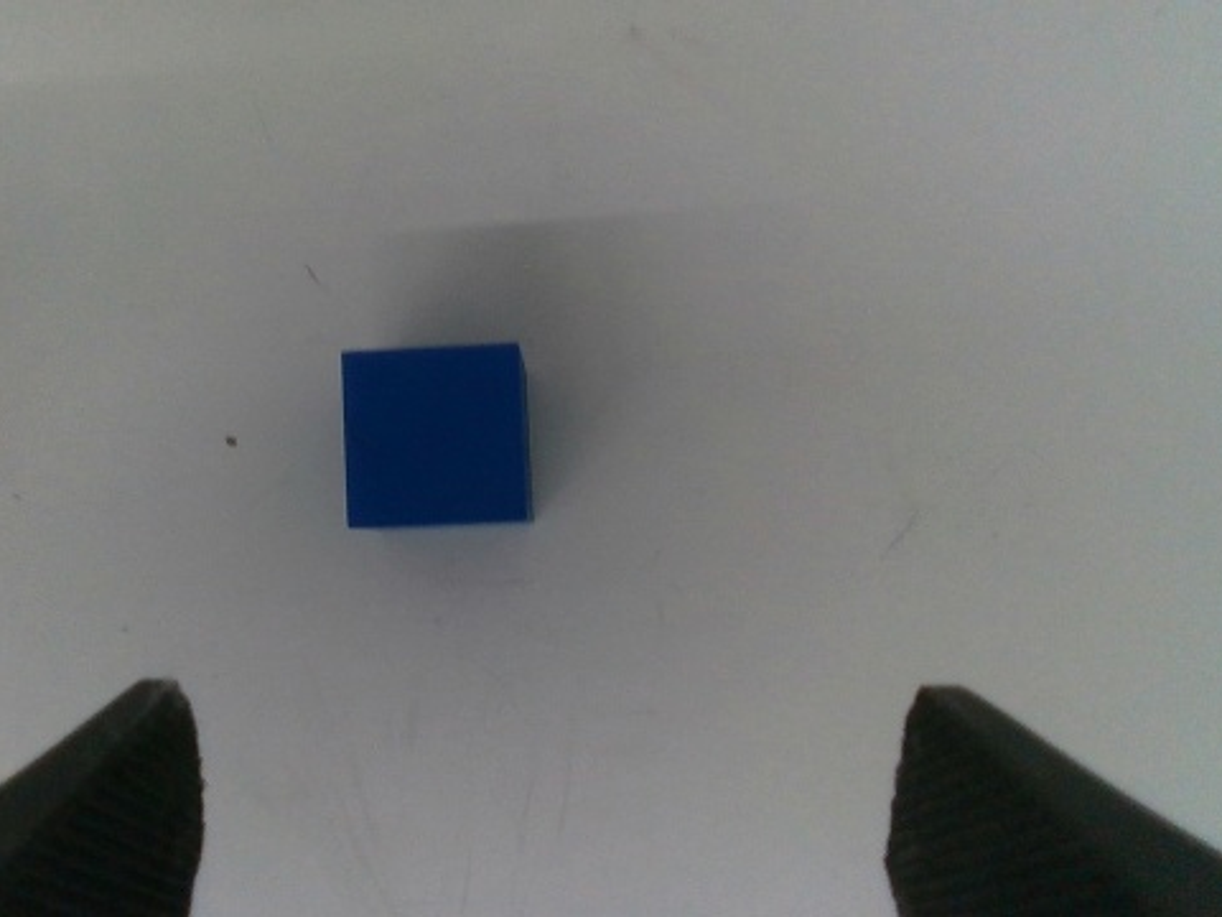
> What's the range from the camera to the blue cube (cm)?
31.2 centimeters
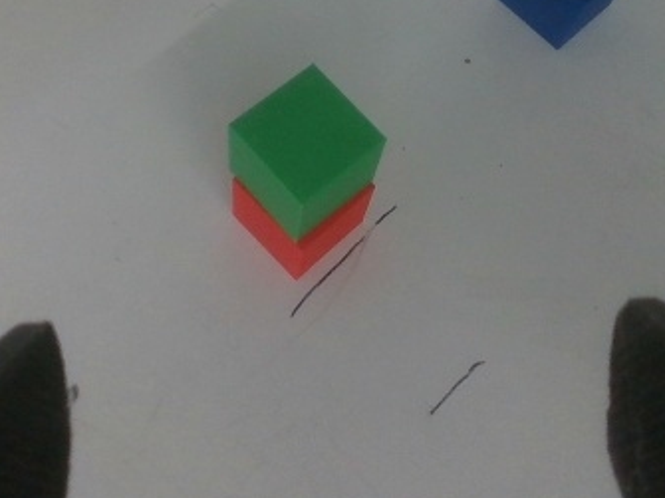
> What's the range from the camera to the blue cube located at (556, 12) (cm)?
53.5 centimeters
